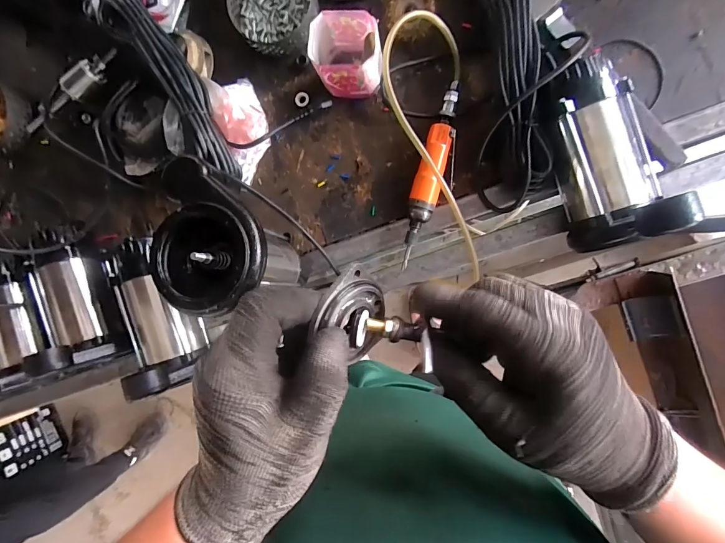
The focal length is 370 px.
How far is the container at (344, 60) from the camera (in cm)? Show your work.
Edge pixels: (344, 10), (344, 98)
Real span across the view ≈ 12.9 cm
Apparent span = 98 - 10 = 88 px
Depth = focal length × real span / apparent span = 370 × 12.9 / 88 = 54.2 cm
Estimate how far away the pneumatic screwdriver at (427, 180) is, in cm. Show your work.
Edge pixels: (457, 82), (401, 268)
Real span across the view ≈ 29.3 cm
Apparent span = √((457 - 401)² + (268 - 82)²) = 194 px
Depth = focal length × real span / apparent span = 370 × 29.3 / 194 = 55.9 cm
